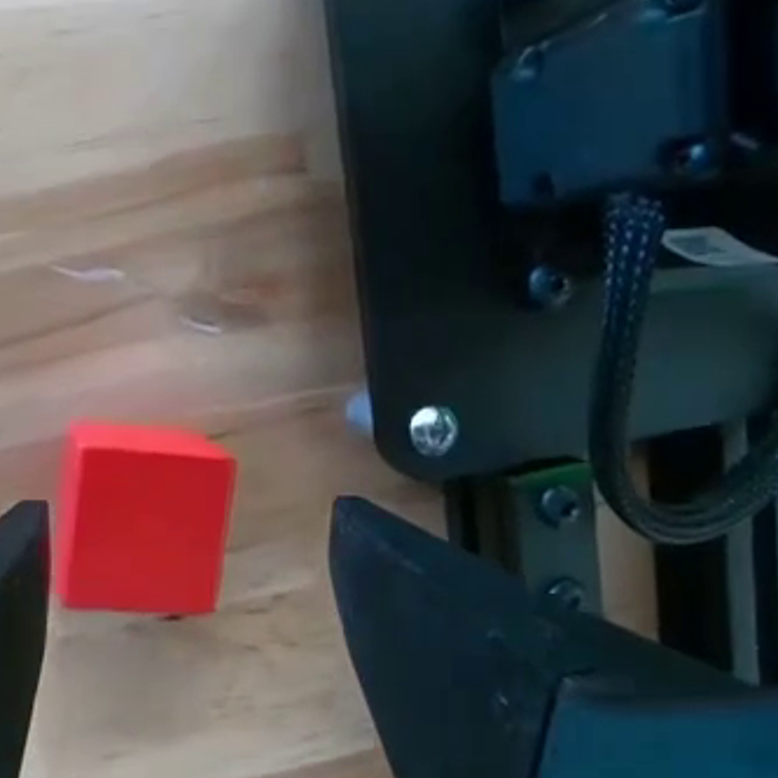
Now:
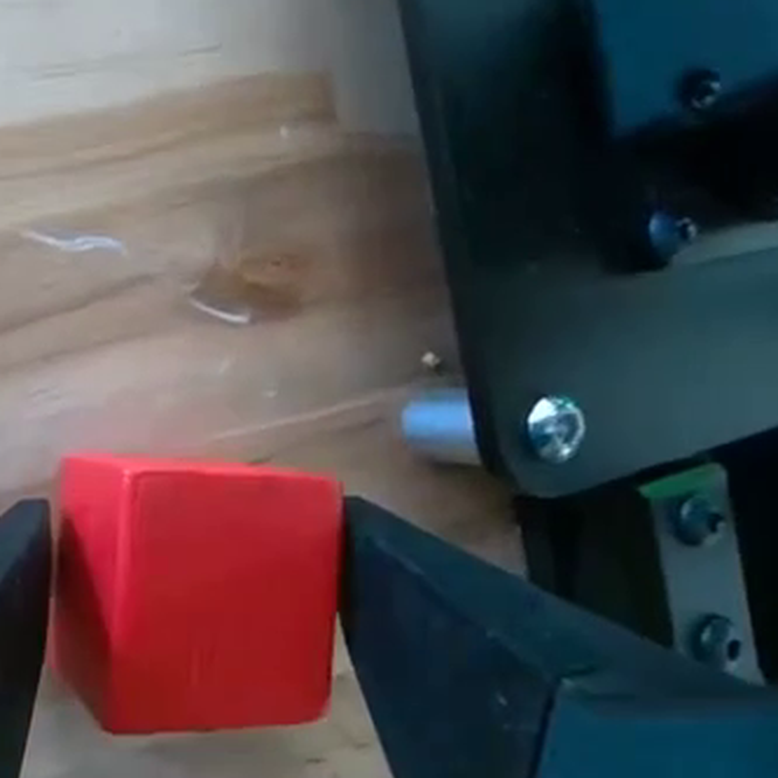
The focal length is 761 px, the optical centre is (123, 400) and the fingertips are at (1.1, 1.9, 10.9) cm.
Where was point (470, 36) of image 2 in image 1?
[394, 123]
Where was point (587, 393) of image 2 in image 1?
[465, 404]
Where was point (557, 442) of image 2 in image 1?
[433, 441]
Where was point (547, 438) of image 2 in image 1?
[425, 437]
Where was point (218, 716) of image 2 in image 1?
[139, 601]
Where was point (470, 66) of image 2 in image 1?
[393, 146]
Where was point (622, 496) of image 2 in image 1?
[498, 482]
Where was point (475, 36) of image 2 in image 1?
[399, 122]
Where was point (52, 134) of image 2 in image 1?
[78, 193]
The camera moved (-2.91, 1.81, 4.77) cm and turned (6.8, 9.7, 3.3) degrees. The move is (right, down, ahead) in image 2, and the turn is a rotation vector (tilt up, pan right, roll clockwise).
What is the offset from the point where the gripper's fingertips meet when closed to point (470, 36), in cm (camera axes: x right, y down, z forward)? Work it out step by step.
Same point in image 1: (394, 123)
Lens distortion: small
Corrected for the turn = (394, 123) rotated by (-6.8, -9.7, -3.3) degrees = (237, 220)
Shift in x = 237 - 470 = -233 px
Pixels from centre = 237 - 123 = 114 px
Depth = (focal length × move right - pixels from centre × move ahead) / shift = (761 × (-2.91) - 114 × 4.77) / (-233) = (-2214.51 - 543.78) / (-233) = -2758.29 / (-233) = 11.8 cm
Right of the camera = (x - centre x) × depth / focal length = (470 - 123) × 11.8 / 761 = 5.4 cm
Down from the camera = (y - centre y) × depth / focal length = (36 - 400) × 11.8 / 761 = -5.6 cm
Offset = (right, down, depth) - fingertips = (5.4, -5.6, 11.8) - (1.1, 1.9, 10.9) = (4.3, -7.5, 0.9) cm
Would closing now pinch that exact spot? no
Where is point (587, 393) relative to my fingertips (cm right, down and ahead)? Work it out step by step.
Same point in image 1: (465, 404)
Lens distortion: small
Corrected for the turn = (465, 404) rotated by (-6.8, -9.7, -3.3) degrees = (324, 477)
Shift in x = 324 - 587 = -263 px
Pixels from centre = 324 - 123 = 201 px
Depth = (focal length × move right - pixels from centre × move ahead) / shift = (761 × (-2.91) - 201 × 4.77) / (-263) = (-2214.51 - 958.77) / (-263) = -3173.28 / (-263) = 12.1 cm
Right of the camera = (x - centre x) × depth / focal length = (587 - 123) × 12.1 / 761 = 7.4 cm
Down from the camera = (y - centre y) × depth / focal length = (393 - 400) × 12.1 / 761 = -0.1 cm
Offset = (right, down, depth) - fingertips = (7.4, -0.1, 12.1) - (1.1, 1.9, 10.9) = (6.3, -2.0, 1.2) cm
Would closing now pinch that exact spot? no
